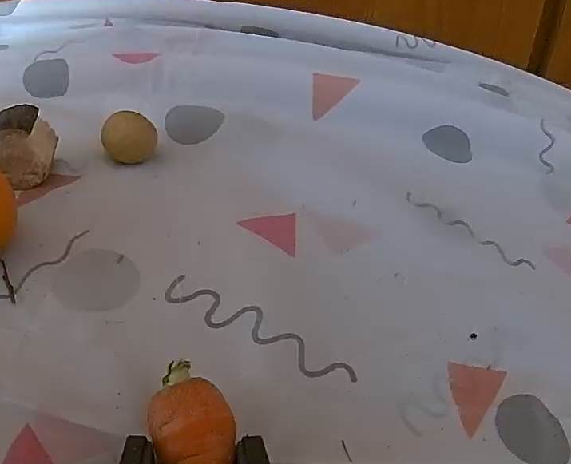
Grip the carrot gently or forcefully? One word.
Gently
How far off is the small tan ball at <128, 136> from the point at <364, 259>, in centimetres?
11.4cm
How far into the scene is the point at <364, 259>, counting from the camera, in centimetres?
18.6cm
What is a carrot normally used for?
It is eaten as a vegetable, raw or cooked.
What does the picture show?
A few items, including a carrot by the gripper and a small round tan object, sit on a pale plastic sheet patterned with triangles, blobs and squiggles.
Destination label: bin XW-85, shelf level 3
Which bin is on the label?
Bin XW-85
